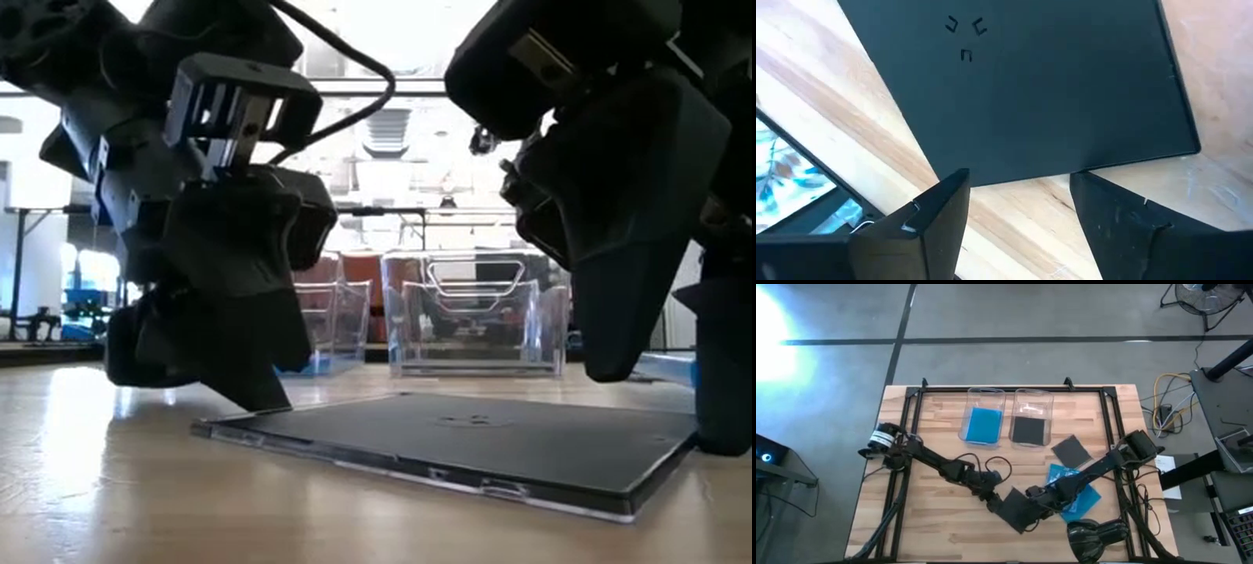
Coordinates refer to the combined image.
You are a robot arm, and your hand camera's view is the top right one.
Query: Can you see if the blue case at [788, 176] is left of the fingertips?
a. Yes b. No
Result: a
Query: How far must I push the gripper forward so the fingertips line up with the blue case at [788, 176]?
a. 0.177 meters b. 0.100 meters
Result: b
